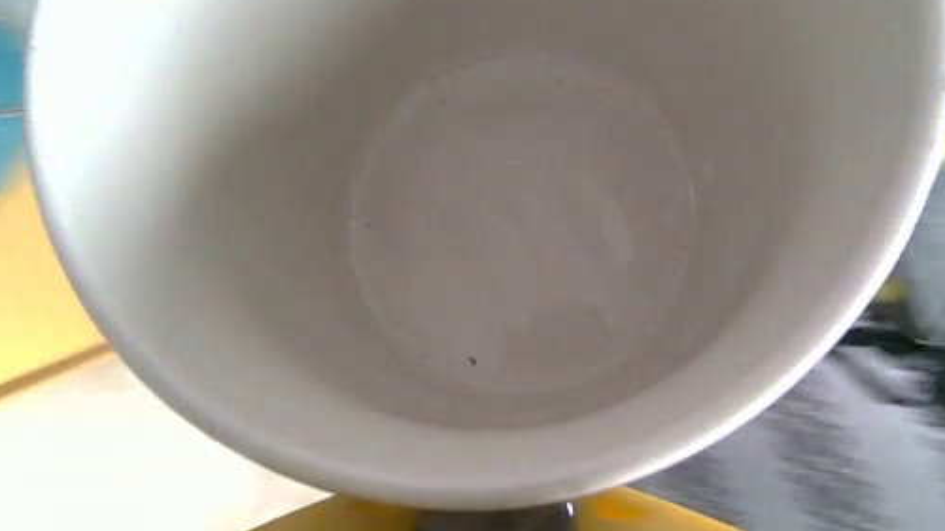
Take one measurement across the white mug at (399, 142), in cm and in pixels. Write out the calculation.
Real size ≈ 8.8 cm
Edge pixels: (29, 142), (940, 142)
Size in pixels = 940 − 29 = 911 px
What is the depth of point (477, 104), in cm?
13.9
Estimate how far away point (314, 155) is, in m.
0.12
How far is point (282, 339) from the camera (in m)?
0.10
